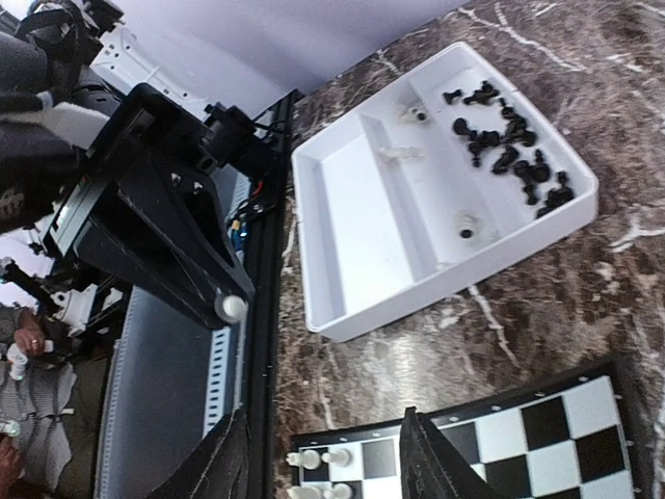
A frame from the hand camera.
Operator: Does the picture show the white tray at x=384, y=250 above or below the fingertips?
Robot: above
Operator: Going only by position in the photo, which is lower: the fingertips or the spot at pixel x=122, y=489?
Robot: the spot at pixel x=122, y=489
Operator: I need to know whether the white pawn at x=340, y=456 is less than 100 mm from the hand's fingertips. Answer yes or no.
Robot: no
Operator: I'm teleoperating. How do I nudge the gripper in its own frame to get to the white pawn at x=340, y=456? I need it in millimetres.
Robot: right by 13; down by 176; forward by 98
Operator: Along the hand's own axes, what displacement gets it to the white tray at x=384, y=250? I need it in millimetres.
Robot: right by 60; down by 63; forward by 254
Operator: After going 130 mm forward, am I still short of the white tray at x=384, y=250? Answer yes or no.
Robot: yes
